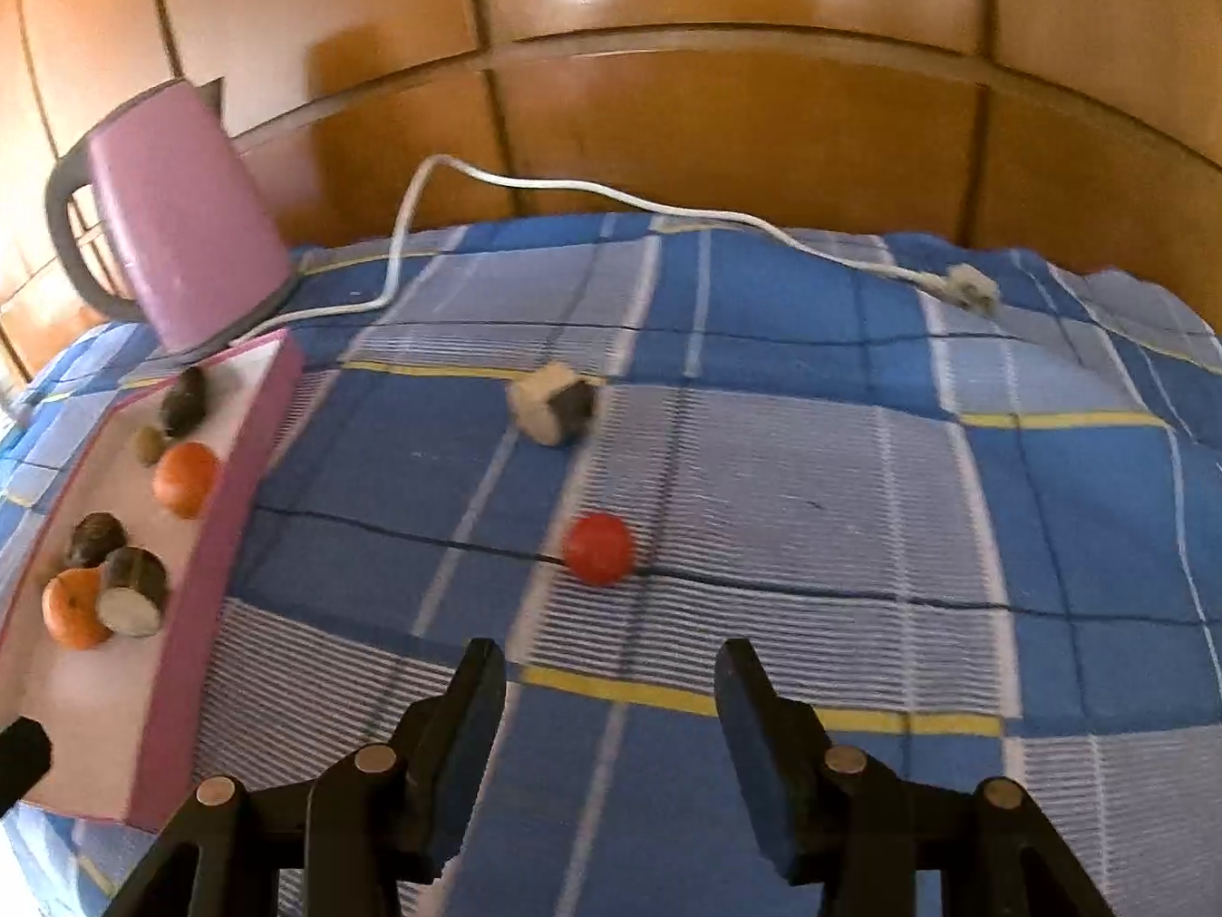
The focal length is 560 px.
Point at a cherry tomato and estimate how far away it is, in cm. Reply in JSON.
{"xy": [598, 542], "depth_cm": 18.8}
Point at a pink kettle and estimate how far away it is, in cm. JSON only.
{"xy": [195, 239], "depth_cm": 31.5}
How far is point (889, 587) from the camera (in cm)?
18.3
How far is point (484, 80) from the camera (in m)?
0.357
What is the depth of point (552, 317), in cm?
32.1
